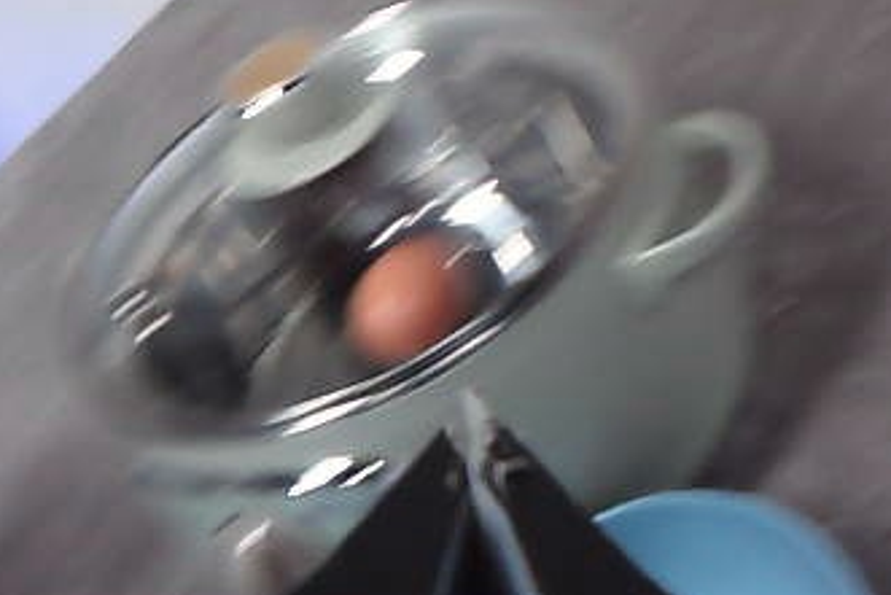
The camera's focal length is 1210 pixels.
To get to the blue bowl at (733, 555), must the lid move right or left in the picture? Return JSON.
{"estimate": "right"}

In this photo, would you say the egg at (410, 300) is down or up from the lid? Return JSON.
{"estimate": "down"}

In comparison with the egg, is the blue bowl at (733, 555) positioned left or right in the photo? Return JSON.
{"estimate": "right"}

